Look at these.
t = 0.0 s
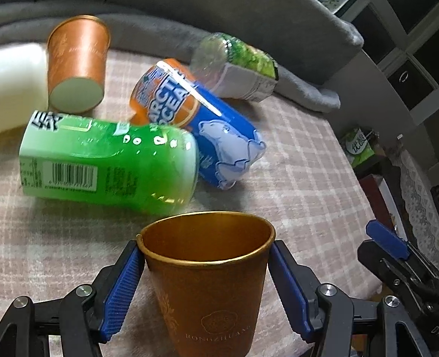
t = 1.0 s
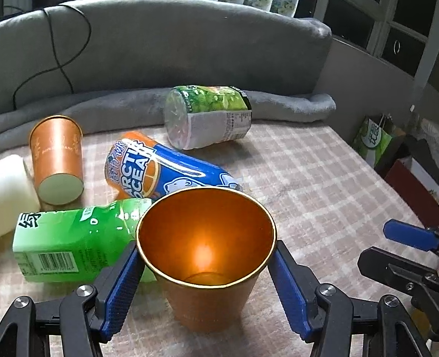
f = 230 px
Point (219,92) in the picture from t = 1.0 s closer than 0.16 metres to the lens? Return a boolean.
False
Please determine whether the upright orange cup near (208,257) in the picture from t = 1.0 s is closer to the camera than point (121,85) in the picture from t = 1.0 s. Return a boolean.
True
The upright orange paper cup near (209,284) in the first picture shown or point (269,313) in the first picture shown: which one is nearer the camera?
upright orange paper cup near (209,284) in the first picture shown
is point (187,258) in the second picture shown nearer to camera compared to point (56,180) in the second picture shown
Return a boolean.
True
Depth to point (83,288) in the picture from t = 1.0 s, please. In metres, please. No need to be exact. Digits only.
0.07
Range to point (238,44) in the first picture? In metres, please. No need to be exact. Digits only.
0.24
